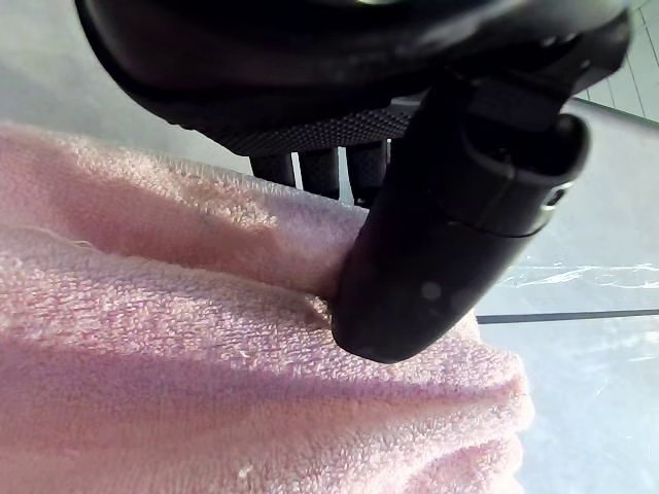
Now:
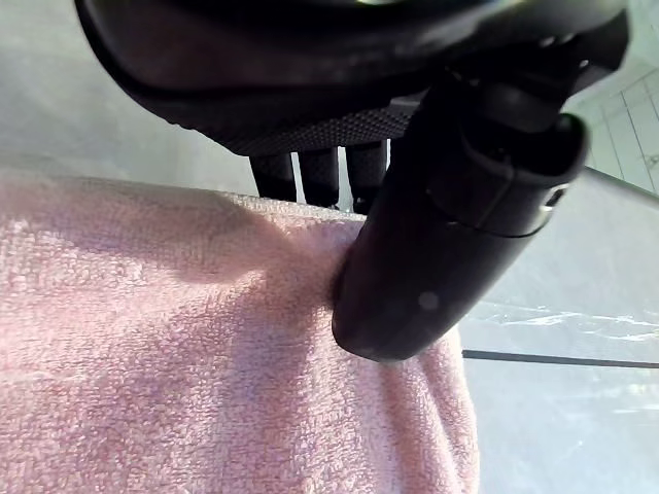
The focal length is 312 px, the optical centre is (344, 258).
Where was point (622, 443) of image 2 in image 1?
[638, 389]
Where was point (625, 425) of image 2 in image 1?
[642, 372]
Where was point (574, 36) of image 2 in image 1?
on the gripper
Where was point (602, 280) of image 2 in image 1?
[621, 228]
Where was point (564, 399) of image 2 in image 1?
[581, 353]
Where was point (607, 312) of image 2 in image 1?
[625, 261]
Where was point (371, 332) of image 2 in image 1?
on the gripper
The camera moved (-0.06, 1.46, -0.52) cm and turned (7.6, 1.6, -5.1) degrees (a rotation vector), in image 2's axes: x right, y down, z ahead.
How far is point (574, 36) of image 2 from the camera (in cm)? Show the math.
In image 1: it moves with the camera, so can't triangulate
Depth: about 3.8 cm
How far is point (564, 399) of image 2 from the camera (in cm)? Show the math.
In image 1: (581, 353)
Lens distortion: small
With the camera's turn undone = (581, 353) rotated by (-7.6, -1.6, 5.1) degrees = (569, 419)
Shift in y = 419 - 399 = 20 px
Pixels from centre = 419 - 258 = 161 px
Depth = (focal length * move down - pixels from centre * move ahead) / shift = (312 * 1.46 - 161 * (-0.52)) / 20 = (455.52 - (-83.72)) / 20 = 539.24 / 20 = 27.0 cm
